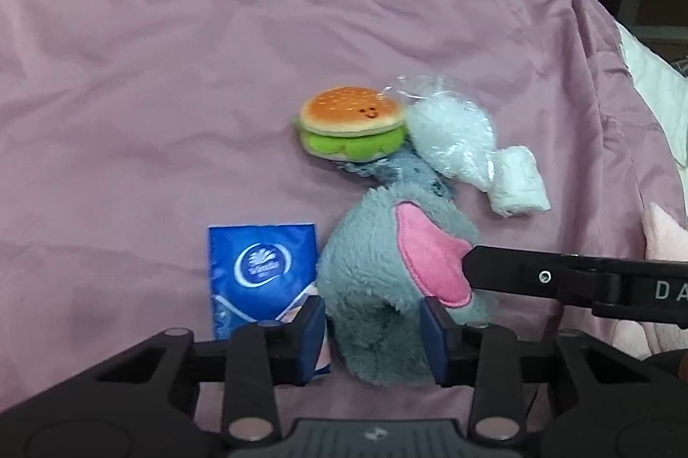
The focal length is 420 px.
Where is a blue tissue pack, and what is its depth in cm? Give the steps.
Pixel: (260, 266)
Edges: (210, 282), (314, 279)
Apparent span = √((314 - 210)² + (282 - 279)²) = 104 px
Physical span ≈ 4.7 cm
Distance = focal length × physical span / apparent span = 420 × 4.7 / 104 = 19.0 cm
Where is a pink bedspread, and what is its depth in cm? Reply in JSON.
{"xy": [132, 39], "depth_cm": 21.4}
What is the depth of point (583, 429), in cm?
5.5
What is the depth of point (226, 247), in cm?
18.2
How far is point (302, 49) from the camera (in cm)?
26.5
